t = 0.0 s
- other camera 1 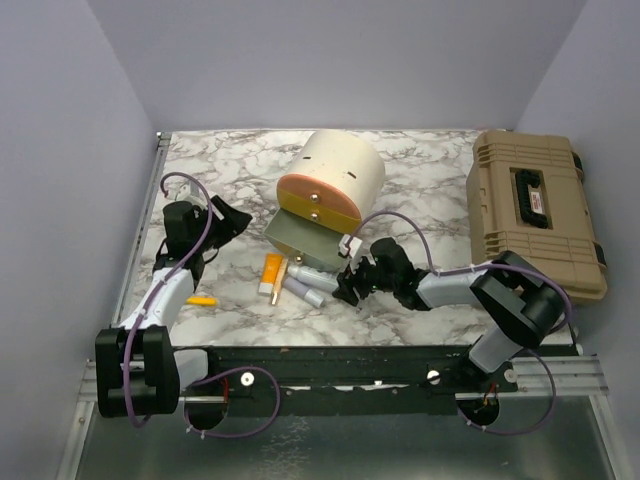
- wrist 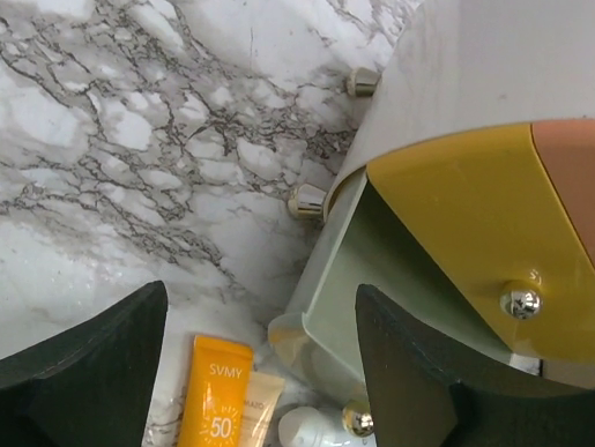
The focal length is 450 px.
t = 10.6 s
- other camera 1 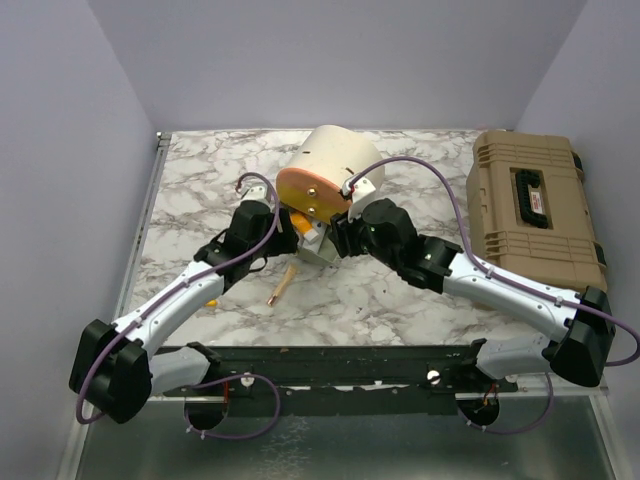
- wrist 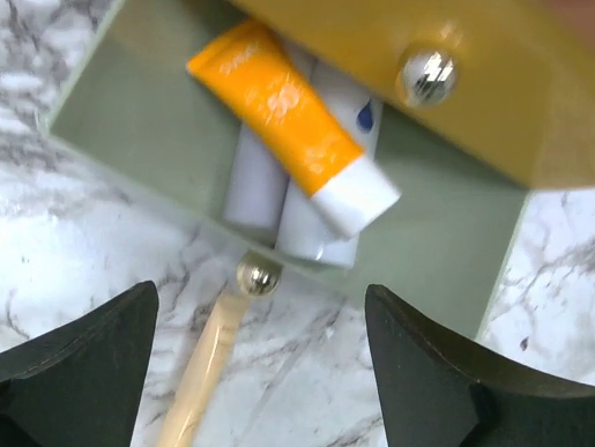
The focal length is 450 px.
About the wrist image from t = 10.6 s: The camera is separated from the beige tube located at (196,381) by 0.25 m.
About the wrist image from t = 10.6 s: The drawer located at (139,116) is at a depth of 0.20 m.
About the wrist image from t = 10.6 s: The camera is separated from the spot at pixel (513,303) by 0.36 m.
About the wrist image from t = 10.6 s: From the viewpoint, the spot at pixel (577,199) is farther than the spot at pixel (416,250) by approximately 0.11 m.
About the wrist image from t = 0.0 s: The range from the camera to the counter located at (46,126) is 0.22 m.
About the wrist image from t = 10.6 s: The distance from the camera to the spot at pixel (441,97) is 0.17 m.
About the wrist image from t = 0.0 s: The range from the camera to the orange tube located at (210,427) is 0.25 m.
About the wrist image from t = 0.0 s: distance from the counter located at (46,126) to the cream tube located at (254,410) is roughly 0.20 m
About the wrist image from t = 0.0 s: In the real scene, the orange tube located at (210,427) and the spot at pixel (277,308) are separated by 0.09 m, point to point.
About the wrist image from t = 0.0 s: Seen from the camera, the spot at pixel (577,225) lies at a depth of 0.21 m.
